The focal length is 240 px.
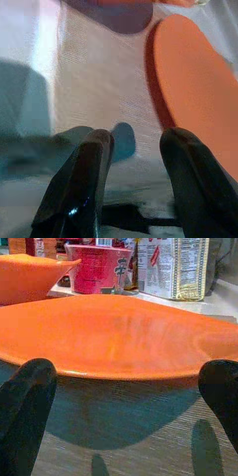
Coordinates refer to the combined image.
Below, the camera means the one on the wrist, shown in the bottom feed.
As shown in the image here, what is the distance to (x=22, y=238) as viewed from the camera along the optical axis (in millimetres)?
559

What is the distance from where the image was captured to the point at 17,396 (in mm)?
69

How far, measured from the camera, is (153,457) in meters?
0.157

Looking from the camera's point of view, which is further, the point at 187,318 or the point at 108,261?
the point at 108,261

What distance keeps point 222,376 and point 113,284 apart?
0.368 m

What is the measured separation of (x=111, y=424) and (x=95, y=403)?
18mm

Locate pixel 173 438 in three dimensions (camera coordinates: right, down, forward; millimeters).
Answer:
(34, 50, 146)

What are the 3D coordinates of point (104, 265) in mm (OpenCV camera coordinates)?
(-26, -158, 401)

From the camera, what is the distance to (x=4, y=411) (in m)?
0.063

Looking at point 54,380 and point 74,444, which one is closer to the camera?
point 54,380

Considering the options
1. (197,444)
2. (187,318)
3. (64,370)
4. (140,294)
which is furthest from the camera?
(140,294)

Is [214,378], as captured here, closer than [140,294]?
Yes

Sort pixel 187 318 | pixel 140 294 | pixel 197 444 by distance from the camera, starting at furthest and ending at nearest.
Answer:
pixel 140 294 > pixel 187 318 > pixel 197 444

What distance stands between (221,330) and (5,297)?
25.0 centimetres

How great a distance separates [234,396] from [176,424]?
0.067 metres

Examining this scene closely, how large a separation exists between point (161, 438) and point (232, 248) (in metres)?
0.515

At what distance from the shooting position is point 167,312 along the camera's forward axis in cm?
26.3

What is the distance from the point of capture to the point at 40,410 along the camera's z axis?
8.2cm

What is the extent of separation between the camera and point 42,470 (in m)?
0.202

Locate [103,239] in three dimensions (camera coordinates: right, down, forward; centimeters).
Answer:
(-3.0, -21.9, 43.3)

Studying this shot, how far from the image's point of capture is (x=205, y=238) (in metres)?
0.410

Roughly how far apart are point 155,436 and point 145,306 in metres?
0.179

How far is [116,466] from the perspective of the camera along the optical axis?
0.172 metres
